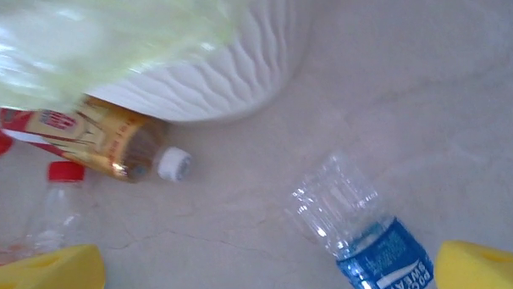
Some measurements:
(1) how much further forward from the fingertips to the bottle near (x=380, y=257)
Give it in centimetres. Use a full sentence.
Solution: Along where the gripper points, the separation between its tips and the bottle near (x=380, y=257) is 11.0 cm.
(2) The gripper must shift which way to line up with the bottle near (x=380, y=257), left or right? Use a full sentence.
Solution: Relative to the gripper, the bottle near (x=380, y=257) is on the right.
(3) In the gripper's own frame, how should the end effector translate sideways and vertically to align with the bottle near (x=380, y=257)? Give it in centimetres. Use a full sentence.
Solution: To center the bottle near (x=380, y=257) on the tool axis, the gripper moves 8.4 cm to the right and 11.4 cm down.
